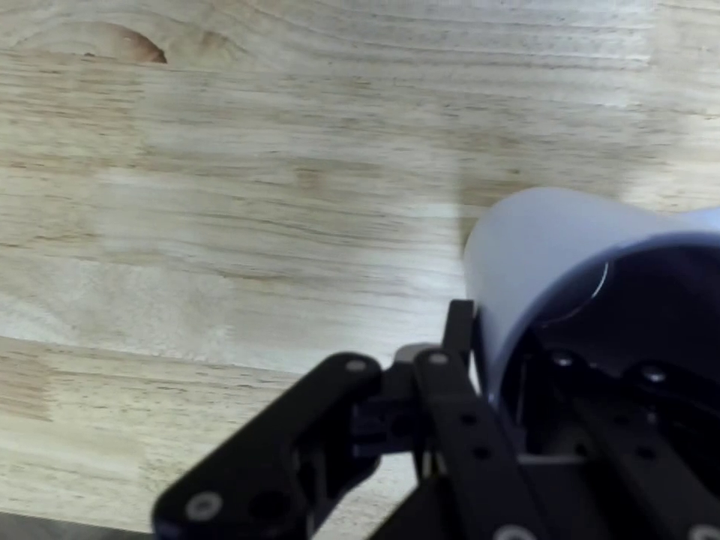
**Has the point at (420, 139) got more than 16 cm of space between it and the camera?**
Yes

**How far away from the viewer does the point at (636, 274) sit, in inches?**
About 8.7 in from the camera.

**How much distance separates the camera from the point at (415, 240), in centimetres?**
Approximately 27.3 cm.

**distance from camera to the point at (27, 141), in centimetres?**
Depth: 28.4 cm.

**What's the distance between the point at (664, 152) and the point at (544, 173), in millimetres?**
They're about 54 mm apart.

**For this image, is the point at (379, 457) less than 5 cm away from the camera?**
No

